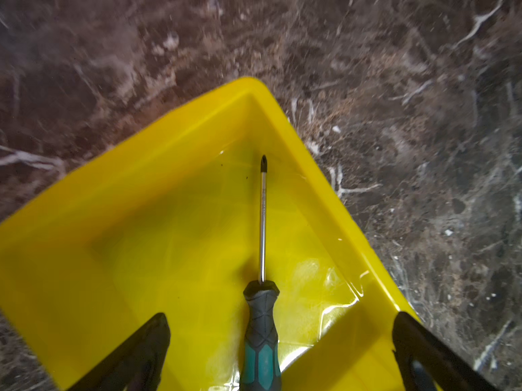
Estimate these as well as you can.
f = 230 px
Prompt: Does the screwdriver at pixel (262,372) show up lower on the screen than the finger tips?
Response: Yes.

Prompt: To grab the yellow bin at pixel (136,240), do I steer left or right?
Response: Left, no doubt.

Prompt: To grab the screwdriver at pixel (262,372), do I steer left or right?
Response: Left, no doubt.

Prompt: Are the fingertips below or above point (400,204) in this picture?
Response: In the picture, the fingertips are below point (400,204).

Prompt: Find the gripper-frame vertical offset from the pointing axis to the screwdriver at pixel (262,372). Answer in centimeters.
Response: Move the gripper 8.4 centimeters down.

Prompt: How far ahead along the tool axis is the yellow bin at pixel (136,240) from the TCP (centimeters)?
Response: 7.6 centimeters in the pointing direction.

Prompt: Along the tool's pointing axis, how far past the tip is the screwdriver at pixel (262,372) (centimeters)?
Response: 2.6 centimeters more.

